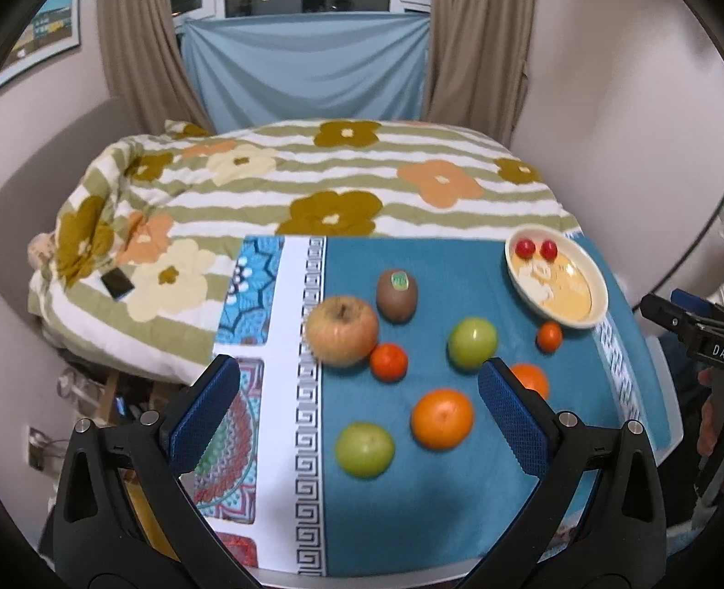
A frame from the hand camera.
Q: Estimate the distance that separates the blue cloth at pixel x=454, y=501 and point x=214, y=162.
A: 1.141 meters.
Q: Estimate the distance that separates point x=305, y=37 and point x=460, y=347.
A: 1.541 meters.
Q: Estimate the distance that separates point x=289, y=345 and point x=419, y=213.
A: 0.588 meters.
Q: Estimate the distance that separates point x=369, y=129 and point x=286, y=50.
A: 0.678 meters.
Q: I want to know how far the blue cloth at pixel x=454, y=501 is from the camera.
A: 0.210 meters.
